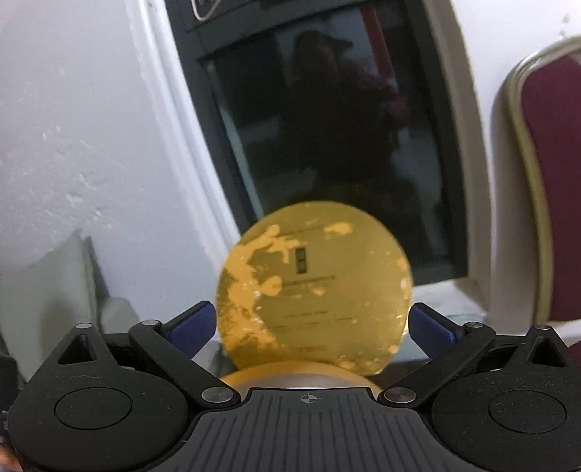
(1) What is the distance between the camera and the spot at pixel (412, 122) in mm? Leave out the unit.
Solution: 513
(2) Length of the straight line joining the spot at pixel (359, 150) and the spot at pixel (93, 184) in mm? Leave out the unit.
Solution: 632
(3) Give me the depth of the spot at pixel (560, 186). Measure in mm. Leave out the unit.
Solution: 307
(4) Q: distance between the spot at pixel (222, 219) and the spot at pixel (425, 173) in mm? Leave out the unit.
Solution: 413
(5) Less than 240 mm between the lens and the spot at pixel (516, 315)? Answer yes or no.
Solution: No
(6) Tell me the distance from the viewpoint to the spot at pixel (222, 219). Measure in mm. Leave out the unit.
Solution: 616
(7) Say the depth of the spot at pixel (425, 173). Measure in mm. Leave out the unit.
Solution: 551
